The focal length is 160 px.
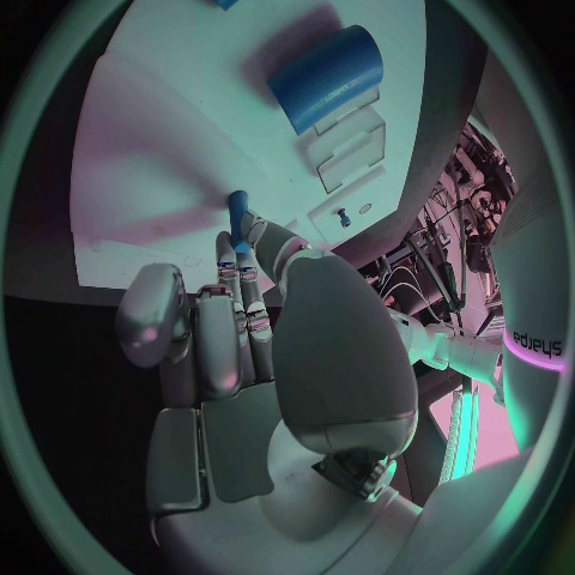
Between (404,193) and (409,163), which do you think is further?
(404,193)

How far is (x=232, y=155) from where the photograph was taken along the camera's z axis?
10.3cm

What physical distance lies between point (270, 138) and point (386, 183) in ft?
0.62

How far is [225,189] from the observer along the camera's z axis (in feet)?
0.42

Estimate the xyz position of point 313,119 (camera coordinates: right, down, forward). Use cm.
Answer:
(1.6, -7.4, 7.0)

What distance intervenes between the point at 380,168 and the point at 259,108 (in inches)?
6.30

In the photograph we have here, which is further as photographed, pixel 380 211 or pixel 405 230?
pixel 405 230

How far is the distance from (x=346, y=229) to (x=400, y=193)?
0.397 ft

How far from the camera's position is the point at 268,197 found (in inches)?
6.14

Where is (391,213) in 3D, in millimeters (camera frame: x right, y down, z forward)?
(238, -130, 299)

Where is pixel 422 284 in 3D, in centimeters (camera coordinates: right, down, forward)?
(125.1, -1.6, 114.7)

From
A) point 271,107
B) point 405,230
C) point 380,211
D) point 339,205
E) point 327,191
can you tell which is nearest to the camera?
point 271,107

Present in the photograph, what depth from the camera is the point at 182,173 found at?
0.10 meters

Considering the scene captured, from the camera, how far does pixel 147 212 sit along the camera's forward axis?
10.4cm

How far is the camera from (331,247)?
332 millimetres

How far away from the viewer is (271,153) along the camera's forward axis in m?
0.11

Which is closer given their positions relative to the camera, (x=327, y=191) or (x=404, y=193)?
(x=327, y=191)

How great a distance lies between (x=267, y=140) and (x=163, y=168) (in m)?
0.08

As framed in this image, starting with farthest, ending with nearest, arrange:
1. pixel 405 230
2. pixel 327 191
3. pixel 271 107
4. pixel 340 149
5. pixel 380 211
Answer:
pixel 405 230 → pixel 380 211 → pixel 327 191 → pixel 340 149 → pixel 271 107

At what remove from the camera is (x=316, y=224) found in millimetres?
223

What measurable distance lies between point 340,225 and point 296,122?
20.4cm

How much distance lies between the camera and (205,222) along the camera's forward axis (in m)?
0.15

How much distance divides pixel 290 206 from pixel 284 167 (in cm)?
5.2
